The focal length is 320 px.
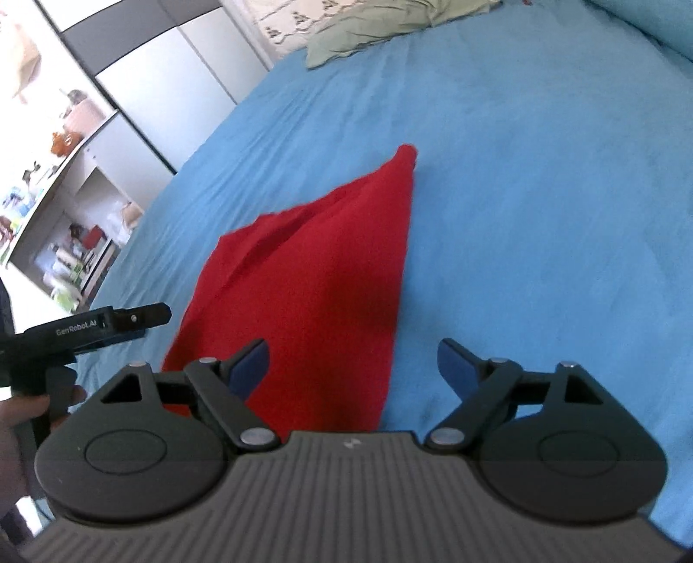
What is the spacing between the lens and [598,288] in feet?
0.55

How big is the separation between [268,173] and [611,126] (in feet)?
1.64

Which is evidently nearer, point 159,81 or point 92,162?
point 92,162

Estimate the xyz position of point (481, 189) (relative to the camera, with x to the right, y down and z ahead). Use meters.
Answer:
(0.115, -0.080, 0.270)

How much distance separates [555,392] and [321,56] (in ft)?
3.57

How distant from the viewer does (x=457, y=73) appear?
453 millimetres

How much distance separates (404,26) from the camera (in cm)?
73.2

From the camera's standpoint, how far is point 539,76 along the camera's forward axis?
13.66 inches

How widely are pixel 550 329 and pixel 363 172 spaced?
280 mm

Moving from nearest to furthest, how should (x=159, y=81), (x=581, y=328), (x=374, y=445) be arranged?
1. (x=374, y=445)
2. (x=581, y=328)
3. (x=159, y=81)

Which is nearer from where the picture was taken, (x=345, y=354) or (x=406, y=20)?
(x=345, y=354)

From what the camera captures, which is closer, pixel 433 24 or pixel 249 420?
pixel 249 420

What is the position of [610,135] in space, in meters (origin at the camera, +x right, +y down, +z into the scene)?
(0.261, -0.146, 0.230)

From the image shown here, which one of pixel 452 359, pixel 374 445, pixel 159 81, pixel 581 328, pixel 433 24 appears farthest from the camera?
pixel 159 81

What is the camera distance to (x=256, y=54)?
54.14 inches

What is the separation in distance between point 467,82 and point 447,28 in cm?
45.8

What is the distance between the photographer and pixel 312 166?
44.7 cm

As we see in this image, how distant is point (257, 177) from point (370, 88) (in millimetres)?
289

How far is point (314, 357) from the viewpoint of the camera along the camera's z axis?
0.20 metres

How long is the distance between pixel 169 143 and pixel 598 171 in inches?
50.64

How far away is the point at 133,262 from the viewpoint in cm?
57.4

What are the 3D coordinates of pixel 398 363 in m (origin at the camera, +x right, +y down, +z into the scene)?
(0.028, 0.053, 0.198)

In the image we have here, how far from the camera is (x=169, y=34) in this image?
0.93m
